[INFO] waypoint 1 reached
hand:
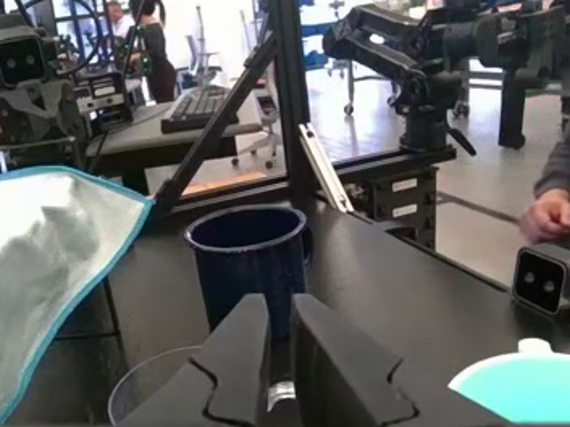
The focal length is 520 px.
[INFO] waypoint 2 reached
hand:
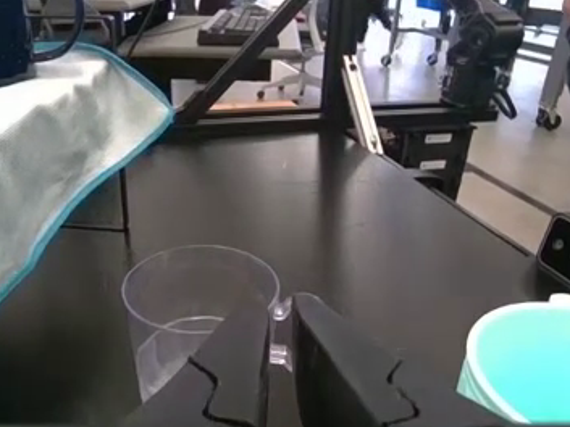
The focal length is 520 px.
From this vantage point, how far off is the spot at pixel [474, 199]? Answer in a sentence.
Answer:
Its depth is about 301.9 cm.
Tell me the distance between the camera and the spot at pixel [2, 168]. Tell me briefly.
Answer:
Roughly 24.3 cm from the viewpoint.
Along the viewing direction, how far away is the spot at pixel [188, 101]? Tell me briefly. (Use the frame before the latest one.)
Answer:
Looks like 134.1 cm.
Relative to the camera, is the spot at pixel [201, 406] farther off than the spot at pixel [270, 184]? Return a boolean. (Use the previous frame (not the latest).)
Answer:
False
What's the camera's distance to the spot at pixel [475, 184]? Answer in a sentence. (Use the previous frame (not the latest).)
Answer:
It's about 372.2 cm away.
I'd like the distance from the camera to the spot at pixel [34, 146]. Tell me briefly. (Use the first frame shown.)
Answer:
About 43.5 cm from the camera.
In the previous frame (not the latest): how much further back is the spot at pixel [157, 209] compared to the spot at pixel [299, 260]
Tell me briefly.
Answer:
About 34.6 cm.
